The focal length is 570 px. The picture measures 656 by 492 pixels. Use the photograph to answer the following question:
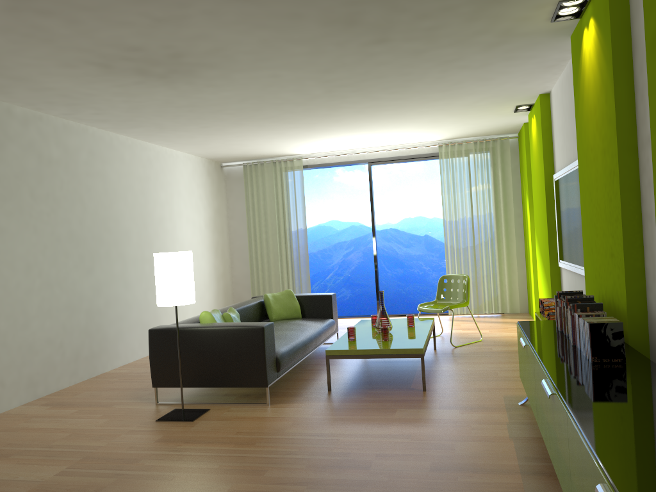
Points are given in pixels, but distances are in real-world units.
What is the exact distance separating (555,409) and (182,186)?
21.5ft

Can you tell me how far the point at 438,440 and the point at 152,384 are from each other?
243cm

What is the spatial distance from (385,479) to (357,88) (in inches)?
138

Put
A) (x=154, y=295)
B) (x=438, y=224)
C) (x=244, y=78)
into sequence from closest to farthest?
(x=244, y=78)
(x=154, y=295)
(x=438, y=224)

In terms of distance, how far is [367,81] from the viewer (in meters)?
5.00

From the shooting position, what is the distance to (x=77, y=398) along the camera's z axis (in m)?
5.05

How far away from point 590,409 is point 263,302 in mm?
4850

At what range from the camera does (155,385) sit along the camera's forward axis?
4.65 meters

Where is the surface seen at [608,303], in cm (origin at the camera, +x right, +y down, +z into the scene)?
(174, 36, 351)

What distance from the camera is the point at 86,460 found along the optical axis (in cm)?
349

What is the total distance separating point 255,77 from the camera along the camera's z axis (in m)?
4.69

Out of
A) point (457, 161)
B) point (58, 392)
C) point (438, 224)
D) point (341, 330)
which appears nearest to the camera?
point (58, 392)

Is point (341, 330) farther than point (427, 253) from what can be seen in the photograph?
No

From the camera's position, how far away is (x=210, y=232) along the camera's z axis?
345 inches

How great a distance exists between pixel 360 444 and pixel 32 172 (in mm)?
3886

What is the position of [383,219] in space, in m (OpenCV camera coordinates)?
(1.46, -0.70, 15.01)

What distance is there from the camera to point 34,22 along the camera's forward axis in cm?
331

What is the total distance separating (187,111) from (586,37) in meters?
3.67

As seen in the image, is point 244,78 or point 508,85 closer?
point 244,78

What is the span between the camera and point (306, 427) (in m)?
3.85

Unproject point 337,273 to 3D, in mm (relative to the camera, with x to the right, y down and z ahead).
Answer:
(247, 741, 15097)

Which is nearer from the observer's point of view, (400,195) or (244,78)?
(244,78)

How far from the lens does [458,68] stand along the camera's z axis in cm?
479
